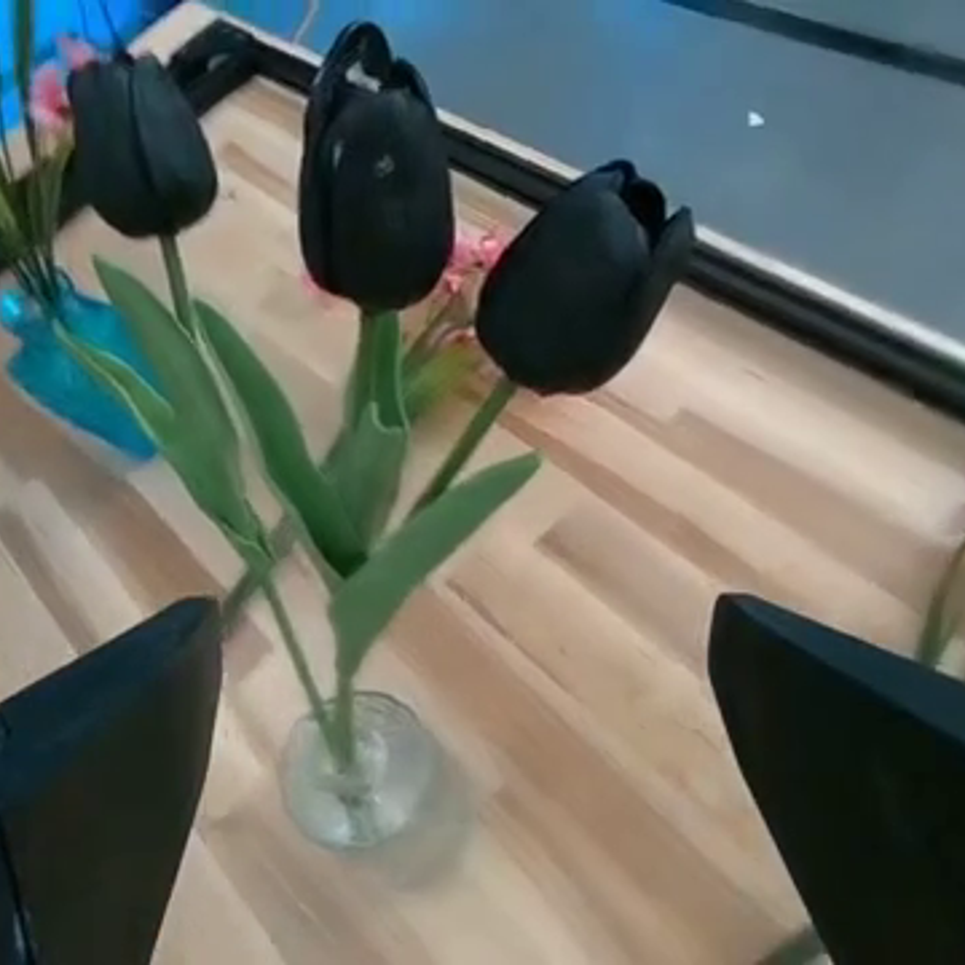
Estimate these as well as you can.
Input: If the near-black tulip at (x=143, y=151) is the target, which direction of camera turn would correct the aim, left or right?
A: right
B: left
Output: B
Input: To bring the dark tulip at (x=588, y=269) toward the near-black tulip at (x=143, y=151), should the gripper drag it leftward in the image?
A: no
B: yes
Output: B
